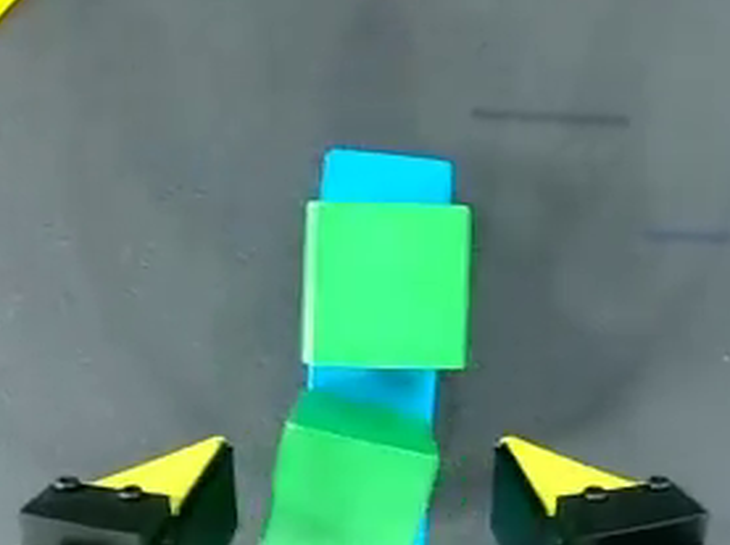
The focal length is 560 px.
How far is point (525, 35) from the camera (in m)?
0.163
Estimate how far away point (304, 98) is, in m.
0.160
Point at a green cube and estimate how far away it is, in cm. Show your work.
Location: (386, 272)
Edges: (304, 285), (467, 285)
Apparent span = 467 - 304 = 163 px
Real span ≈ 3.0 cm
Distance from the camera = focal length · real span / apparent span = 560 · 3.0 / 163 = 10.3 cm
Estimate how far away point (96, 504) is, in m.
0.070
